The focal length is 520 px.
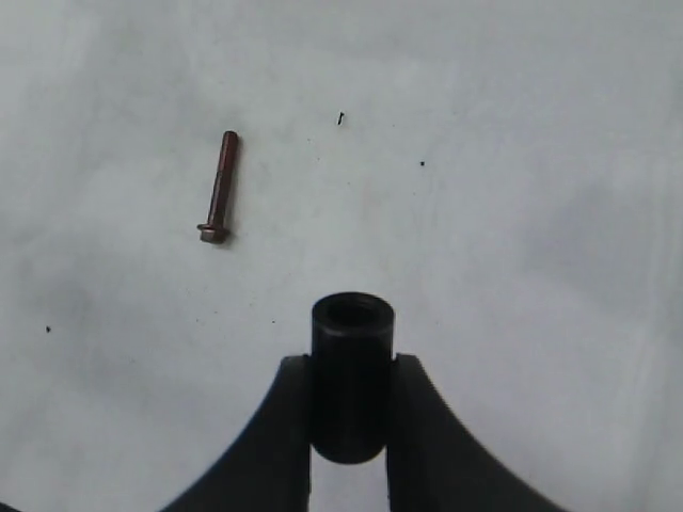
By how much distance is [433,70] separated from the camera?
316mm

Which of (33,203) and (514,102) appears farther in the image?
(33,203)

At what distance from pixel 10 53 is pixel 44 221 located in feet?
0.457

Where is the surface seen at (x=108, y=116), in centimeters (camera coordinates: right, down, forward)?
(-16.8, -8.2, 37.1)

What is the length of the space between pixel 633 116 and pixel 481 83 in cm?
8.2

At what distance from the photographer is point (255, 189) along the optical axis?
1.096ft

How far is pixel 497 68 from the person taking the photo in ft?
1.004

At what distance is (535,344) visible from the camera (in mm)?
279

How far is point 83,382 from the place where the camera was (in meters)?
0.344

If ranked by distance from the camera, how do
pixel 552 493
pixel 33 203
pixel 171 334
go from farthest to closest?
pixel 33 203 > pixel 171 334 > pixel 552 493

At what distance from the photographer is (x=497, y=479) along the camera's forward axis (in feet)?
0.245

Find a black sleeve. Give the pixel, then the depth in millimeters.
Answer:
(352, 332), 104 millimeters

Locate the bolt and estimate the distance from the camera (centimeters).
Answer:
(219,187), 33.0 centimeters

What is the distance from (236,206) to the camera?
0.335m

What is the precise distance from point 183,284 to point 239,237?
4.8 cm

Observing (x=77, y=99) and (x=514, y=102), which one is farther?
(x=77, y=99)

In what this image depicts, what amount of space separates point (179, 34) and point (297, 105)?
0.105 metres

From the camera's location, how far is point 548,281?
0.282m

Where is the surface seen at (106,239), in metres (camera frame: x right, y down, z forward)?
(-0.163, 0.004, 0.356)
